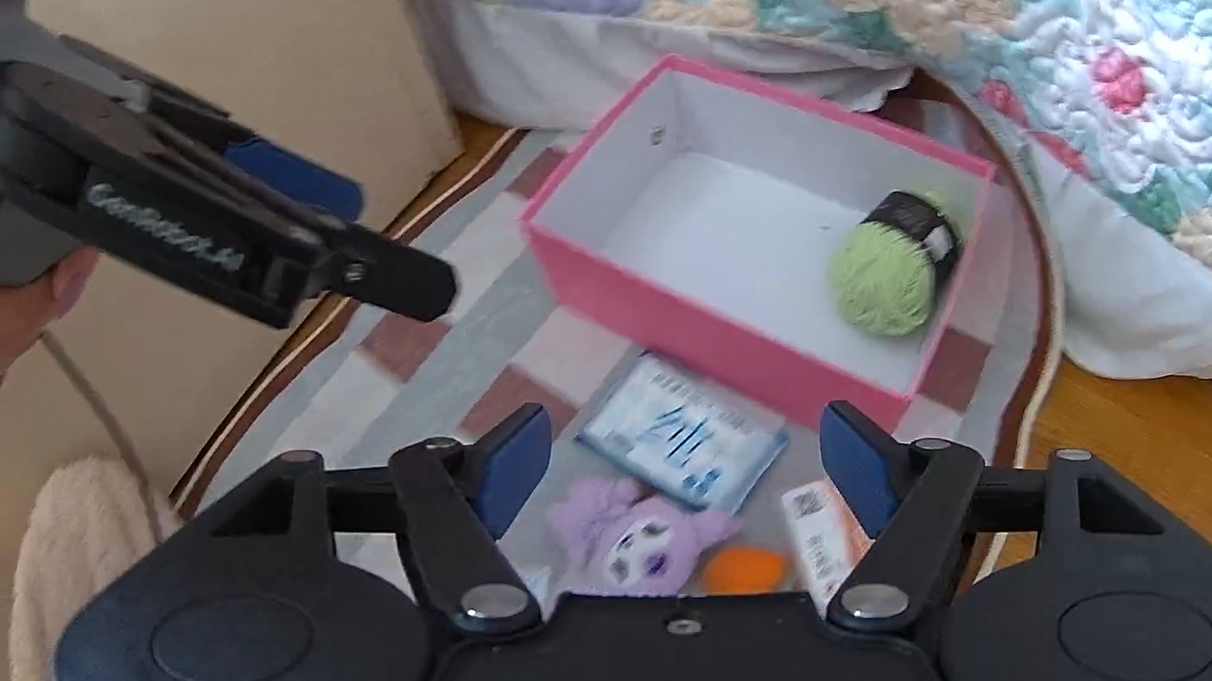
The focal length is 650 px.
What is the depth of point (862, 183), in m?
0.51
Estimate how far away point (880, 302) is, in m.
0.43
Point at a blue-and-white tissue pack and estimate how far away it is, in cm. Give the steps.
Location: (683, 432)
Edge pixels: (608, 391), (760, 477)
Apparent size = sqrt((760 - 608)**2 + (477 - 391)**2) = 175 px
Real size ~ 12.2 cm
Distance = focal length * real size / apparent size = 650 * 12.2 / 175 = 45.3 cm
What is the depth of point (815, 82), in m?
0.56
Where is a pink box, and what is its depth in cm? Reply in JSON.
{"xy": [692, 307], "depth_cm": 38.3}
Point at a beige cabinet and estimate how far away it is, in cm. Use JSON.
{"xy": [243, 18], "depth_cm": 35.4}
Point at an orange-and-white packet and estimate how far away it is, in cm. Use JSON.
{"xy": [821, 527], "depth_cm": 37.0}
